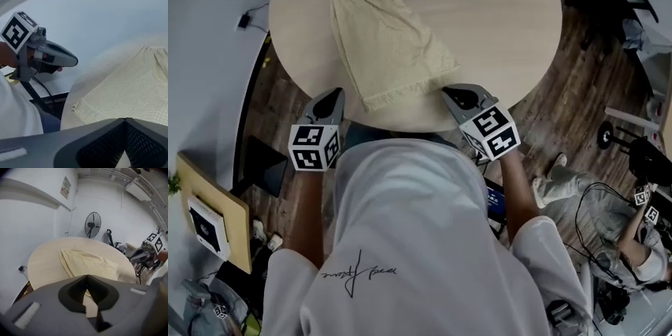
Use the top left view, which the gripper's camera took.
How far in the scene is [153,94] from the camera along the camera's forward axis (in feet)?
0.746

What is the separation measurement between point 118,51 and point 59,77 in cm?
111.4

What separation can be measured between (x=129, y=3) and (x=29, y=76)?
1.031 meters

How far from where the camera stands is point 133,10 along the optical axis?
0.841m

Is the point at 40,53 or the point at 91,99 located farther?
the point at 91,99

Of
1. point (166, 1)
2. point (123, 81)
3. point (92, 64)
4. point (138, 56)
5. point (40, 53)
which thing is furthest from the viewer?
point (166, 1)

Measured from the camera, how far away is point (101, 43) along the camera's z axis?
1.116m

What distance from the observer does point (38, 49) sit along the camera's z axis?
0.270 meters

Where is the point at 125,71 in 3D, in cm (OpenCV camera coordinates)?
(13.5, -4.1, 35.0)

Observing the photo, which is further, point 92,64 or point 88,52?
point 88,52

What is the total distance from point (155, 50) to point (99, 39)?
0.826 m

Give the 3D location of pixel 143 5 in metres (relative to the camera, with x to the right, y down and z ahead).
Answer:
(0.518, -0.749, 0.780)

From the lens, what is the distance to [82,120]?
28.1cm

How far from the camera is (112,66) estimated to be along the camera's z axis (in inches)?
16.78

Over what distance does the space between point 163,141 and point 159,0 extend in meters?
1.232

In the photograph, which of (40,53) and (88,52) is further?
(88,52)

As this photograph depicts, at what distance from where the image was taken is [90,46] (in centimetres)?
116.7

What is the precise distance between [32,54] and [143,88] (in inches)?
11.34

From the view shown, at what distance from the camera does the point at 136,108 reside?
8.92 inches

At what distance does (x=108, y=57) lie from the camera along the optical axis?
0.507 metres

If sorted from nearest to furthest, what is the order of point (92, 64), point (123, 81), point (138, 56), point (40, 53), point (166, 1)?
point (40, 53)
point (123, 81)
point (138, 56)
point (92, 64)
point (166, 1)

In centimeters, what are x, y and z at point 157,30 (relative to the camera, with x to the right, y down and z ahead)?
(73.0, -55.5, 88.7)

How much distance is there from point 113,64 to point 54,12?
959 mm
